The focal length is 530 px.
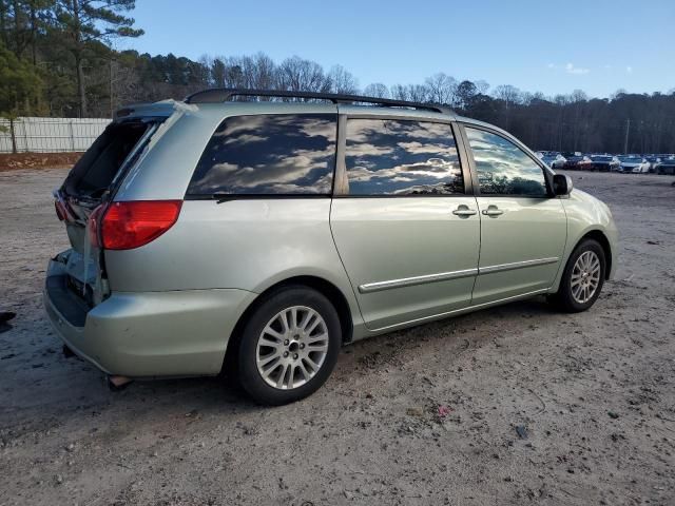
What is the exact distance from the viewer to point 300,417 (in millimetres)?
3109

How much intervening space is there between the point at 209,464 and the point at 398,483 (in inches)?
36.9

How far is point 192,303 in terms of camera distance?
280cm

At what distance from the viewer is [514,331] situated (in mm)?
4570

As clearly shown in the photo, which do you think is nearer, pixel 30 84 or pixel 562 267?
pixel 562 267

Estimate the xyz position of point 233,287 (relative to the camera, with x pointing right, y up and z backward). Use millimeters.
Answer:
(-563, -186, -2873)

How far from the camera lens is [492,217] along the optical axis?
13.4ft

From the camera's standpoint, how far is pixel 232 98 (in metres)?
3.38

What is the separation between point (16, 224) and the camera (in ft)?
34.5

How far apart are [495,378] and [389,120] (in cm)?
193

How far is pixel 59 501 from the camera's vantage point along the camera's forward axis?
2354 mm

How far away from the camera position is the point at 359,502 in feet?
7.78

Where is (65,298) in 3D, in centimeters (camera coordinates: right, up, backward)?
(-167, -28, -327)

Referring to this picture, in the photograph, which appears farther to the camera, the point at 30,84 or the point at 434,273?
the point at 30,84

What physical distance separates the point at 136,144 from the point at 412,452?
7.40 feet

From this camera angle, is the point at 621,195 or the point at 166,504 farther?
the point at 621,195

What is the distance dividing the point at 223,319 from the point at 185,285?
285 mm

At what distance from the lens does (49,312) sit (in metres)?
3.35

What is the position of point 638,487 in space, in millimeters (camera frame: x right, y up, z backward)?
(1414, -1102, -2492)

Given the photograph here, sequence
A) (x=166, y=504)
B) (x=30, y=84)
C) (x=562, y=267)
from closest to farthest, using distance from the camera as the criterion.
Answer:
(x=166, y=504) < (x=562, y=267) < (x=30, y=84)

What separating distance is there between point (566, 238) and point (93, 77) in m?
51.4

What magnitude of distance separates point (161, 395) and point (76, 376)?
69 cm

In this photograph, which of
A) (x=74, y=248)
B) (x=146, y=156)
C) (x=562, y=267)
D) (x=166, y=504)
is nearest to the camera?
(x=166, y=504)
